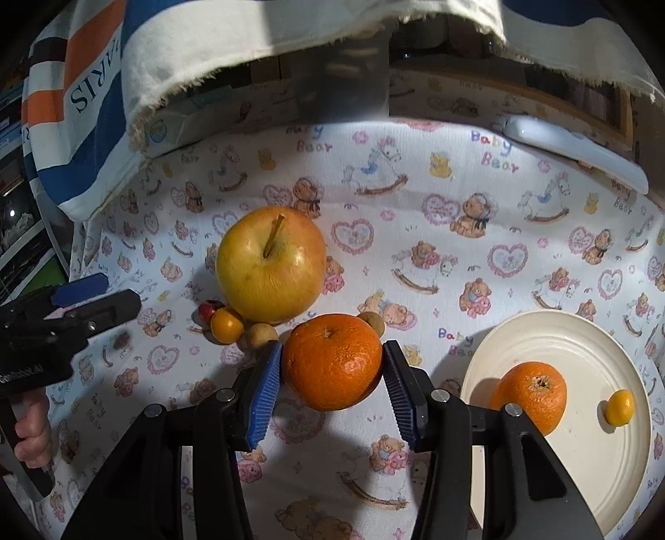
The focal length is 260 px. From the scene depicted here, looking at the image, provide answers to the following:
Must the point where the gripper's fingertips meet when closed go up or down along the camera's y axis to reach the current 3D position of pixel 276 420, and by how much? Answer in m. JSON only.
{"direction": "down", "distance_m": 0.051}

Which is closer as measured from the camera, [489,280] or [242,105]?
[489,280]

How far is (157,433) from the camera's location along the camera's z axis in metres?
0.052

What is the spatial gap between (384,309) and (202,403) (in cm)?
16.4

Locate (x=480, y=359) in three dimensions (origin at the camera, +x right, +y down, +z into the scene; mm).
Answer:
(94, 51, 137)

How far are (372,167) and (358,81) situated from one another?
0.228ft

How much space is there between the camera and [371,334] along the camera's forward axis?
0.112 meters

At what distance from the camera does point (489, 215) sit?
156 millimetres

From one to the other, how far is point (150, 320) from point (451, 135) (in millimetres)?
311

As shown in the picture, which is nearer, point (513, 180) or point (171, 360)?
point (513, 180)

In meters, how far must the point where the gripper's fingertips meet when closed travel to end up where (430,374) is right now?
0.078

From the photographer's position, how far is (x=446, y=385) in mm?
149

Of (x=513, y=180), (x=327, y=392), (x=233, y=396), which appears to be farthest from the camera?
(x=513, y=180)

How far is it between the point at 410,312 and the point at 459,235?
74mm

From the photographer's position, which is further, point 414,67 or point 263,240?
point 414,67

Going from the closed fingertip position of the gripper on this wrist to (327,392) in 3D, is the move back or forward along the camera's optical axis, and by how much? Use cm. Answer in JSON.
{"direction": "back", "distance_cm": 3.3}

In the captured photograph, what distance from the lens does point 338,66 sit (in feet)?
0.439

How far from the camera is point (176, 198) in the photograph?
23.9cm

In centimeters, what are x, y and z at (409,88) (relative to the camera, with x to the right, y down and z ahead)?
(8.1, -20.3, 20.6)

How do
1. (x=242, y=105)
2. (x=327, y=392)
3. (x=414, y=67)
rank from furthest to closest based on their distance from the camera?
(x=242, y=105)
(x=414, y=67)
(x=327, y=392)

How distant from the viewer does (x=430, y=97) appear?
0.199 meters

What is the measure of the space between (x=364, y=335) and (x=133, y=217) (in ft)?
1.161

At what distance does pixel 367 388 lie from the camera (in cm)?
10.0

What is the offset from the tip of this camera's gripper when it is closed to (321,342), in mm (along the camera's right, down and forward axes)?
(-6, -10, -24)

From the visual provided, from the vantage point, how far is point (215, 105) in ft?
0.685

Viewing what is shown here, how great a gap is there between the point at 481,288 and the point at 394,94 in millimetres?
212

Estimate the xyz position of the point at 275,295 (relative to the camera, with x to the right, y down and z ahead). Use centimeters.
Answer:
(-3.7, 1.0, 16.2)
